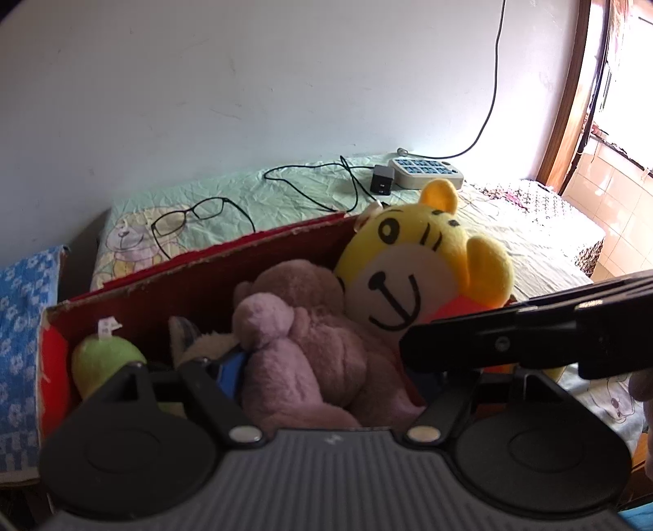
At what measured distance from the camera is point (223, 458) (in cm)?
5.0

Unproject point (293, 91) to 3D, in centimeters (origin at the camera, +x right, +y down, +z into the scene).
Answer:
(-8.6, -35.9, 52.8)

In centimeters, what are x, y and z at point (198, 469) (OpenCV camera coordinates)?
(-2.6, 3.7, 4.4)

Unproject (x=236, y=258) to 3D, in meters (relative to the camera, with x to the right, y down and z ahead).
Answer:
(-0.067, -0.008, 0.194)

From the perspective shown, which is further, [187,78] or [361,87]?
[361,87]

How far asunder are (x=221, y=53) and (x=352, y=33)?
27.3cm

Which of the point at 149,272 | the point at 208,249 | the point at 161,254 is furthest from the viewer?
the point at 161,254

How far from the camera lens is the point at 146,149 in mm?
450

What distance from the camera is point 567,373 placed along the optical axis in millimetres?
278

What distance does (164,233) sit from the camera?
405 millimetres

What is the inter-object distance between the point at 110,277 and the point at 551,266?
0.699m

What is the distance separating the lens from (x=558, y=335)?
0.064m

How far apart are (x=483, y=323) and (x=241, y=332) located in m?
0.098

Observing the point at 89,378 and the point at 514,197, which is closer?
the point at 89,378

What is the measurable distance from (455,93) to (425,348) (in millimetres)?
866

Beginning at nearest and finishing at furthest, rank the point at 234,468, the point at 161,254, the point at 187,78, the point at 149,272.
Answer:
the point at 234,468
the point at 149,272
the point at 161,254
the point at 187,78

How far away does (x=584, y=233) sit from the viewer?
880 mm

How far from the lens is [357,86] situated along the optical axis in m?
0.583

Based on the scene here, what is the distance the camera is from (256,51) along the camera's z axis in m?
0.437

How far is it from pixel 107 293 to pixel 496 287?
9.15 inches

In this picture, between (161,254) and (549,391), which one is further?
(161,254)

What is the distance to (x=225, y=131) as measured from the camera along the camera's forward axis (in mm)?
516

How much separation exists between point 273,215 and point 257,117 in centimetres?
23.0
